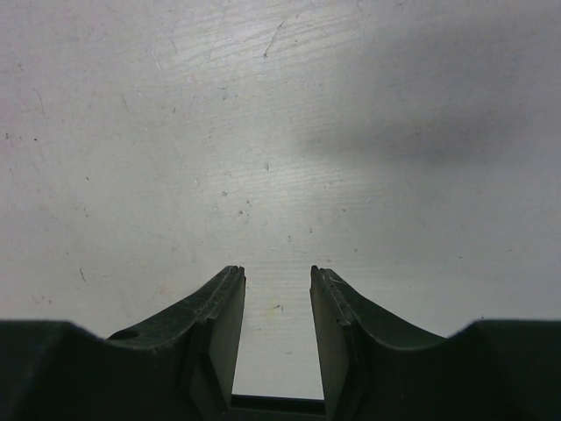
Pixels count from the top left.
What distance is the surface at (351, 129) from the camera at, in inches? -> 8.3 inches
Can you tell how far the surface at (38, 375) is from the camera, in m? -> 0.030 meters
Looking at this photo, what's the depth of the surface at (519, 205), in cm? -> 20.7 centimeters
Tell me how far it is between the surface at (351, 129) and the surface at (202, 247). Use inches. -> 5.6 inches
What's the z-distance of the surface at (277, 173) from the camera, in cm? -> 23.1 centimeters
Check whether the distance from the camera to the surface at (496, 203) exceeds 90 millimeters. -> yes
